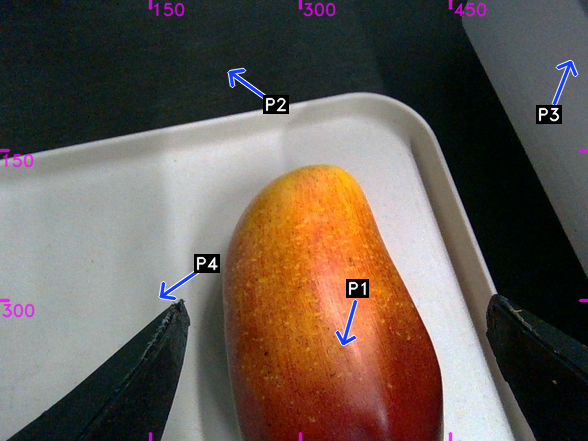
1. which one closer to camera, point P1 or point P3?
Point P1.
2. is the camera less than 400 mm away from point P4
Yes.
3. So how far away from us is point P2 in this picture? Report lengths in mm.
202 mm.
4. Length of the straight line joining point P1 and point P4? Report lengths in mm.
95 mm.
